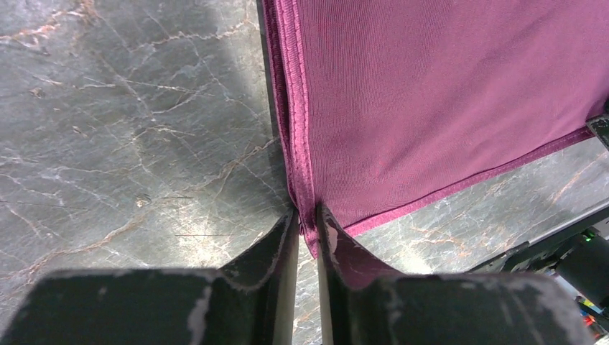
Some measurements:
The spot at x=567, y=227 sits 35 centimetres from the camera.
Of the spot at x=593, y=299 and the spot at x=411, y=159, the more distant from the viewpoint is the spot at x=593, y=299.
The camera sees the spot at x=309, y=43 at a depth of 10 centimetres.
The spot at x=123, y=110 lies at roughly 9 centimetres from the camera.
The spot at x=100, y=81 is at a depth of 9 centimetres.
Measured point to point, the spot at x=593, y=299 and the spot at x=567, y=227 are 8 centimetres apart.
